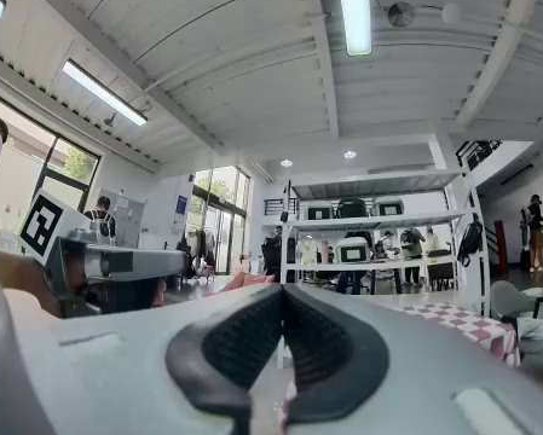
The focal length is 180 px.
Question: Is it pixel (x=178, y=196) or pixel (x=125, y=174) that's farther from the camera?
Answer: pixel (x=178, y=196)

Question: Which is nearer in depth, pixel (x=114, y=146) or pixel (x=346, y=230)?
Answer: pixel (x=346, y=230)

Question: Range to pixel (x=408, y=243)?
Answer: 382 cm

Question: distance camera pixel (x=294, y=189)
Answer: 211 cm

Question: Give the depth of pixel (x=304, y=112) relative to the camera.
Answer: 222 cm

